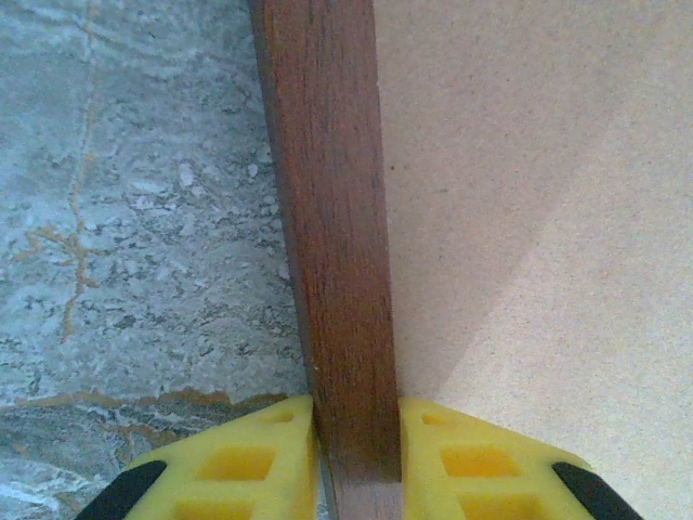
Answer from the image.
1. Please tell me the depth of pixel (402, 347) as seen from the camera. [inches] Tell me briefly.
From the viewpoint of this photo, pixel (402, 347) is 3.7 in away.
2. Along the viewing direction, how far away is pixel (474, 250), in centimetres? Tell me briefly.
Pixel (474, 250) sits 9.1 cm from the camera.
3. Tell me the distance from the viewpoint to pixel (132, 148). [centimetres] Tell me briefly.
Pixel (132, 148) lies at roughly 6.7 cm from the camera.
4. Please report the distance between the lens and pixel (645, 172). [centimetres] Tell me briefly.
Pixel (645, 172) has a depth from the camera of 9.6 cm.
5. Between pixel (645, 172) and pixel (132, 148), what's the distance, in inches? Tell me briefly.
Straight-line distance, pixel (645, 172) to pixel (132, 148): 4.2 in.
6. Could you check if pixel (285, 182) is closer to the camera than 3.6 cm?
No
